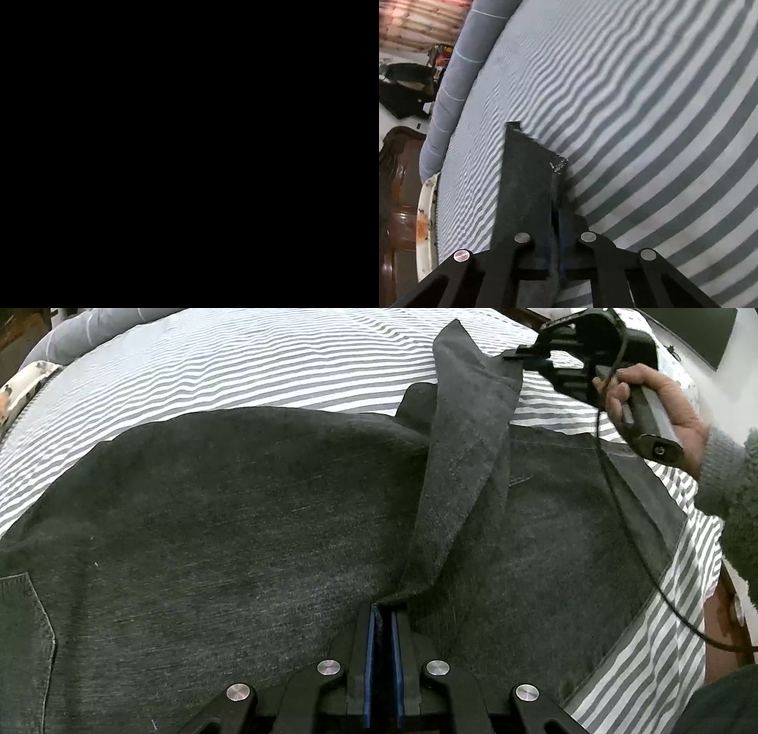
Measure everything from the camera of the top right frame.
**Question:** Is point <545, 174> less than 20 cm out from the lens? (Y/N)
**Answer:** Y

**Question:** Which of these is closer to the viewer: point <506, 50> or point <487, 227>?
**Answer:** Point <487, 227>

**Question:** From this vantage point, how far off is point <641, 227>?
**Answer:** 9.6 cm

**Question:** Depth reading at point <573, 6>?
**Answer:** 21.1 cm

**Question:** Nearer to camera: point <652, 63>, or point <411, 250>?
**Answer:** Point <652, 63>

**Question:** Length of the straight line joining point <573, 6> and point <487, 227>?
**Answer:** 33.7 cm

